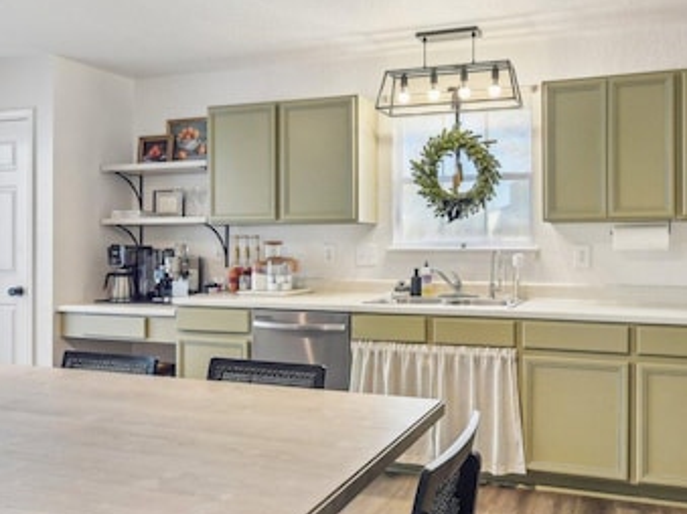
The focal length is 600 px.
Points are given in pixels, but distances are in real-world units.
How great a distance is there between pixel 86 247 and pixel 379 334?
2394 millimetres

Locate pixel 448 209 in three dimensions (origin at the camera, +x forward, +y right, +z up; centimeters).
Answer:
(344, 62, 28)

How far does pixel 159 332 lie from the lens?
401 centimetres

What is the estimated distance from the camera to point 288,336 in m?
3.46

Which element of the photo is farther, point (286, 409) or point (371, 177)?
point (371, 177)

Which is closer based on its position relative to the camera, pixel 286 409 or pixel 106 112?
pixel 286 409

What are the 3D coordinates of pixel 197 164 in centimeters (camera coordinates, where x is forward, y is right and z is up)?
(424, -95, 62)

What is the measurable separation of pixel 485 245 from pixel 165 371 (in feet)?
7.61

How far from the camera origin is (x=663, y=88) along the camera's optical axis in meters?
2.83

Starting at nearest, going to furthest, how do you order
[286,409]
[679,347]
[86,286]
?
[286,409] < [679,347] < [86,286]

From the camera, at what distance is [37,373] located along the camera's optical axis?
2.27 m

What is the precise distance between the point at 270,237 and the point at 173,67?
4.60 feet

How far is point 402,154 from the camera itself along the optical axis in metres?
3.87

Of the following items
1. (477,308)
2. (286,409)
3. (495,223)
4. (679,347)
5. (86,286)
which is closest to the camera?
(286,409)

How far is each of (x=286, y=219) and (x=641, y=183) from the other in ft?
6.96

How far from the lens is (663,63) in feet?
10.2

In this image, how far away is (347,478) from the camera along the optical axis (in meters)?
1.15

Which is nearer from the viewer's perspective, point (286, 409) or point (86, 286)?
point (286, 409)

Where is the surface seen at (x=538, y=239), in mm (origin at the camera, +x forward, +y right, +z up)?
(3459, 1172, 103)

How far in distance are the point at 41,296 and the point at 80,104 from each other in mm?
1330

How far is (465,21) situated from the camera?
10.6 feet

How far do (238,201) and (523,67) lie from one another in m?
2.00

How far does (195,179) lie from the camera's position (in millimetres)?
4542
